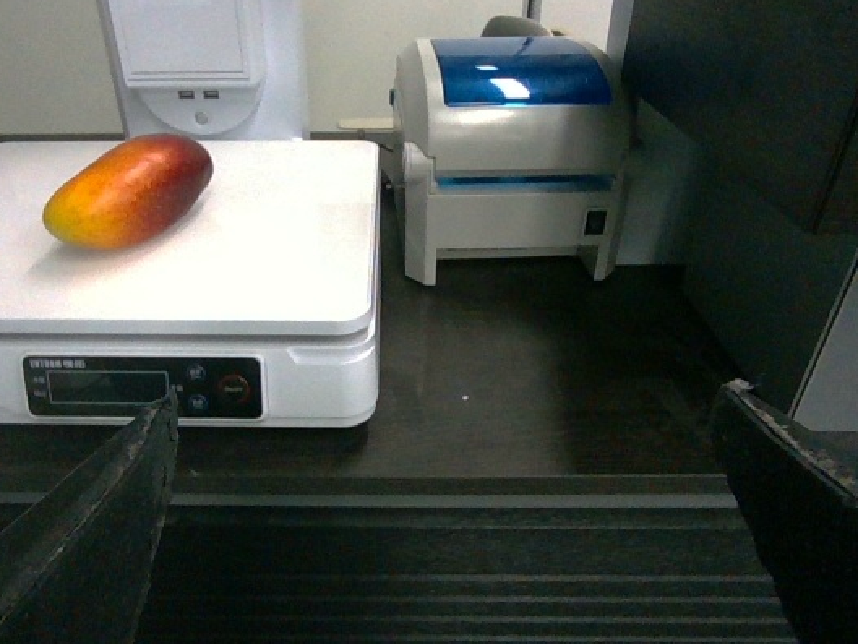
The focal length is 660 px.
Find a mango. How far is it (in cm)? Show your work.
Position in the image: (140, 188)
Edge pixels: (65, 243), (198, 144)
Apparent size = √((198 − 65)² + (243 − 144)²) = 166 px
Physical size ≈ 10.9 cm
Distance from the camera = focal length × physical size / apparent size = 660 × 10.9 / 166 = 43.3 cm
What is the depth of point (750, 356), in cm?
42.6
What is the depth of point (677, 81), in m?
0.397
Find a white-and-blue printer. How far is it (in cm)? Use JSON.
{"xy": [511, 125], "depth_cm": 47.8}
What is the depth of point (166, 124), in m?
0.655
